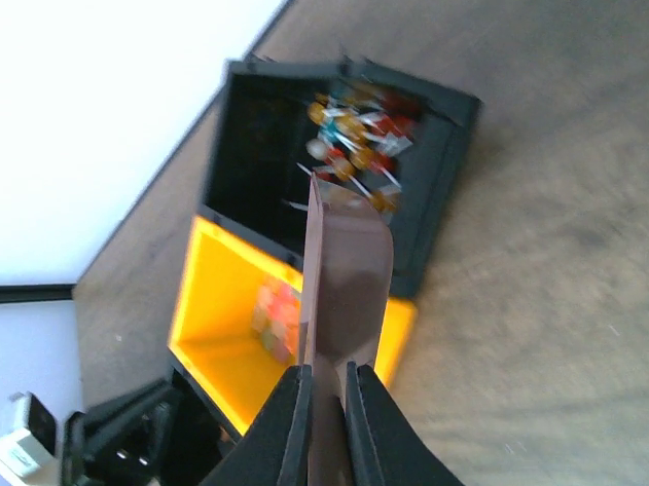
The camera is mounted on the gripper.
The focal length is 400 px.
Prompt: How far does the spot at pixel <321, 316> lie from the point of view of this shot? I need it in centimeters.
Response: I'd estimate 10.6 centimeters.

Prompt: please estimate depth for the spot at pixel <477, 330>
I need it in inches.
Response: Around 9.5 inches.

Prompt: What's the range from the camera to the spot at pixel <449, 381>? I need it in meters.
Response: The spot at pixel <449, 381> sits about 0.251 meters away.

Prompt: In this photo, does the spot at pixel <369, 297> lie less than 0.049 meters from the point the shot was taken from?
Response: No

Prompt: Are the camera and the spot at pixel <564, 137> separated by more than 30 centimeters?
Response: No

